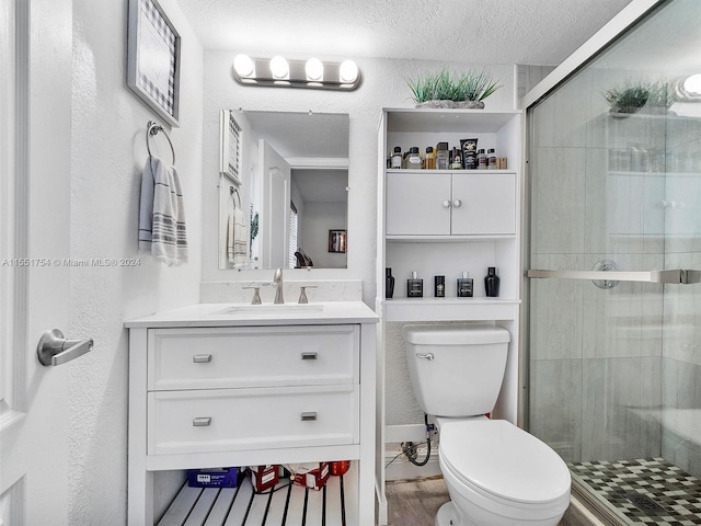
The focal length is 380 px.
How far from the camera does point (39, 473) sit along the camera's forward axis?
0.58 meters

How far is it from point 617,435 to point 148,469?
1.72 meters

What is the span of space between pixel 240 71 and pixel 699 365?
7.40 feet

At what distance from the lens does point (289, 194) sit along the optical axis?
202 centimetres

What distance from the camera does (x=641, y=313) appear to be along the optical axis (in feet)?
4.32

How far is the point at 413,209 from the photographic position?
1822mm

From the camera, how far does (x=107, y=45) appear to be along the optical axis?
118cm

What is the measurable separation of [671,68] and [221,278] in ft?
6.56

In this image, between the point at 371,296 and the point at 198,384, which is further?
the point at 371,296

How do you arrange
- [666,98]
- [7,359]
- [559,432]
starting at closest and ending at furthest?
1. [7,359]
2. [666,98]
3. [559,432]

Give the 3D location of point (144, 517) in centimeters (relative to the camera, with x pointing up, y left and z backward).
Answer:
(-88, 71, -130)

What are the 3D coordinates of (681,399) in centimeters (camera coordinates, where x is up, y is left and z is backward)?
(-44, -108, -123)

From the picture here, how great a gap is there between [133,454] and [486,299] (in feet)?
5.33

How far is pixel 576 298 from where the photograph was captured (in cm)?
162

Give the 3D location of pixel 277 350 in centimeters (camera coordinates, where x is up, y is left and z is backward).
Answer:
(-32, 27, -138)

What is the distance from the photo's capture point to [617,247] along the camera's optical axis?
1.39 metres

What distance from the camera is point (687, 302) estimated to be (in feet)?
3.82

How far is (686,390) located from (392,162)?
141 cm

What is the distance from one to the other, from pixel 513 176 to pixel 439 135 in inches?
18.4

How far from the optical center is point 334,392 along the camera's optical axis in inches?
55.0

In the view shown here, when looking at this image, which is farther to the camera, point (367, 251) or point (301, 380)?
point (367, 251)

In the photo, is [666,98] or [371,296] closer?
[666,98]

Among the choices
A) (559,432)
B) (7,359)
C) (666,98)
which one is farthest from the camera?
(559,432)
